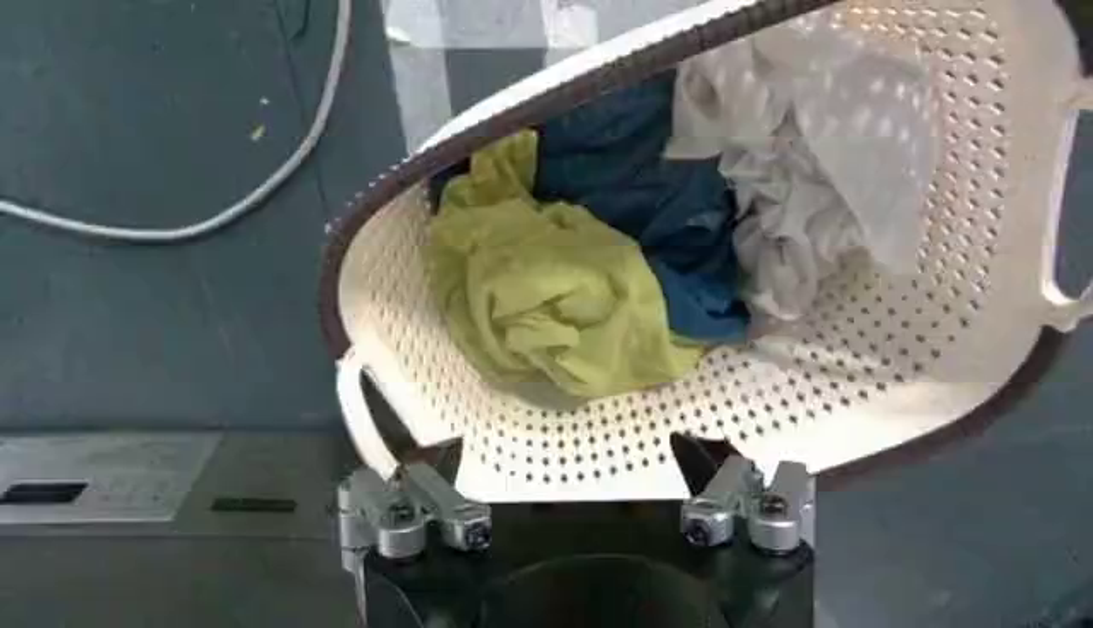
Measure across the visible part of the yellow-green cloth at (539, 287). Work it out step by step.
Actual span ≈ 16.4 cm
Edge pixels: (454, 340), (626, 235)
Span in pixels = √((626 − 454)² + (340 − 235)²) = 202 px
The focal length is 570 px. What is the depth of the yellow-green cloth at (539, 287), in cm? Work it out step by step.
Depth = focal length × actual span ÷ span in pixels = 570 × 16.4 ÷ 202 = 46.3 cm
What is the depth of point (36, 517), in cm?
53.9
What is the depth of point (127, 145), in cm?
54.1
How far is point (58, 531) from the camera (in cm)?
52.8
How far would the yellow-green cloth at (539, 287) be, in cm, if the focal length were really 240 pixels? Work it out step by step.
Depth = focal length × actual span ÷ span in pixels = 240 × 16.4 ÷ 202 = 19.5 cm
